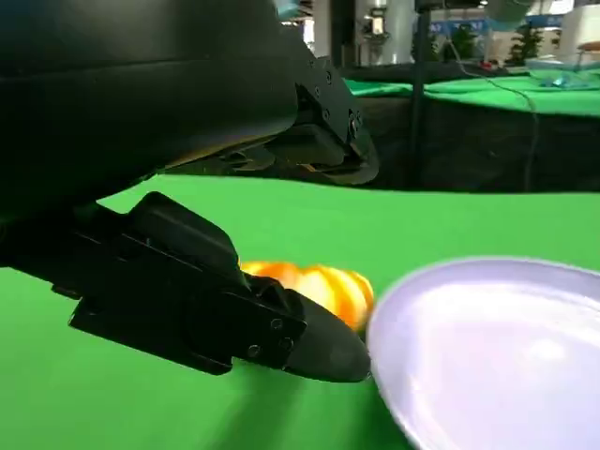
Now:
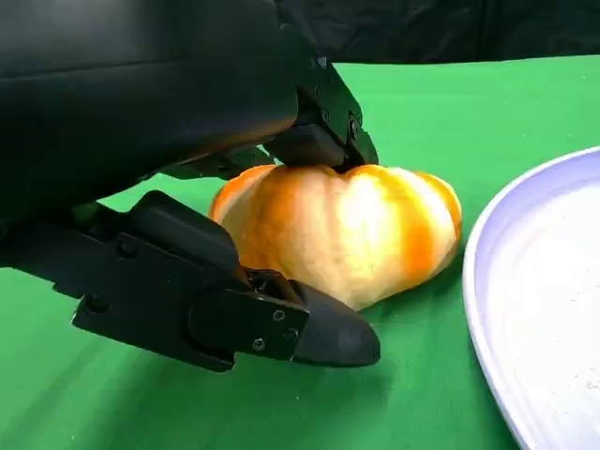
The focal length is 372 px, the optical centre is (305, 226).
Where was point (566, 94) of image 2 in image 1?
[453, 220]
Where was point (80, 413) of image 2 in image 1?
[129, 419]
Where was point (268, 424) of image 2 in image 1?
[255, 418]
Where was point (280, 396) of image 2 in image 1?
[262, 404]
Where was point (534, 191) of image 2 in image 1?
[414, 286]
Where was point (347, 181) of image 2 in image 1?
[305, 276]
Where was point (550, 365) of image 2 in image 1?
[414, 382]
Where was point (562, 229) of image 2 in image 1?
[430, 309]
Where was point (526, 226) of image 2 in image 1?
[409, 306]
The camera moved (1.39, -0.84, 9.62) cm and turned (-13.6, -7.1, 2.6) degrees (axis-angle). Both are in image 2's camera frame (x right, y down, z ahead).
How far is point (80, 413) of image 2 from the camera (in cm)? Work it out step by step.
Same point in image 1: (129, 419)
Lens distortion: small
With the camera's turn undone = (129, 419) rotated by (13.6, 7.1, -2.6) degrees = (201, 317)
Shift in x = 201 - 80 = 121 px
Pixels from centre = 201 - 305 = -104 px
Depth = (focal length * move right - pixels from centre * move ahead) / shift = (372 * 1.39 - (-104) * 9.62) / 121 = (517.08 - (-1000.48)) / 121 = 1517.56 / 121 = 12.5 cm
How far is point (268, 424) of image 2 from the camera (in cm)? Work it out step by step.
Same point in image 1: (255, 418)
Lens distortion: small
With the camera's turn undone = (255, 418) rotated by (13.6, 7.1, -2.6) degrees = (310, 317)
Shift in y = 317 - 424 = -107 px
Pixels from centre = 317 - 226 = 91 px
Depth = (focal length * move down - pixels from centre * move ahead) / shift = (372 * (-0.84) - 91 * 9.62) / (-107) = (-312.48 - 875.42) / (-107) = -1187.9 / (-107) = 11.1 cm
